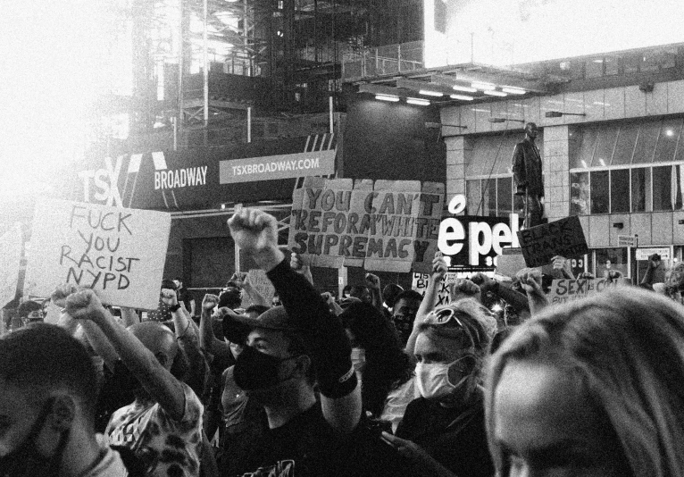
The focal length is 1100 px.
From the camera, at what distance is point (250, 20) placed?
43.7 m

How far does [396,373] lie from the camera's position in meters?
4.66

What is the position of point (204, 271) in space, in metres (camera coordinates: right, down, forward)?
(-4.53, 1.10, 36.16)

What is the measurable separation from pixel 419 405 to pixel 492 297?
8968 millimetres

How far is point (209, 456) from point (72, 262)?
7.74 ft

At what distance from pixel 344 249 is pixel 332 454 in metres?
4.99

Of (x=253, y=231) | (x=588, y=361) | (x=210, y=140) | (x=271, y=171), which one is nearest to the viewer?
(x=588, y=361)

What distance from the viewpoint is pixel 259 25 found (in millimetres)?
43688

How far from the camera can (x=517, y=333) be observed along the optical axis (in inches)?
62.4

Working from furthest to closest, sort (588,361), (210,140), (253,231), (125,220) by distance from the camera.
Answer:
1. (210,140)
2. (125,220)
3. (253,231)
4. (588,361)

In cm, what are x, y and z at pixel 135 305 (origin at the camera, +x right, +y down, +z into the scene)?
(-115, 38, 613)

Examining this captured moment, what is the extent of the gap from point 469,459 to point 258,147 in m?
30.3

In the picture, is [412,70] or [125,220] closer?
[125,220]

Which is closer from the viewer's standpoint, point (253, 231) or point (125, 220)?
point (253, 231)

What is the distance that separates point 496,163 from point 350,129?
23.0 ft

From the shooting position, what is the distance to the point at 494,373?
1.58 meters

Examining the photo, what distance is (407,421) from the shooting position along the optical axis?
13.6 feet

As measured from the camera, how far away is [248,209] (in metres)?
3.39

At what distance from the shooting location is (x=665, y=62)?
3625cm

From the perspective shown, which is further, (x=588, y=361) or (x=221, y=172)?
(x=221, y=172)

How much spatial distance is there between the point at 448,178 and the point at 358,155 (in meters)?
6.44

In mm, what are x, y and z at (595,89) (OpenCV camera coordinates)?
(8628, -5067, 37500)

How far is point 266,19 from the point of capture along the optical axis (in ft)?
141
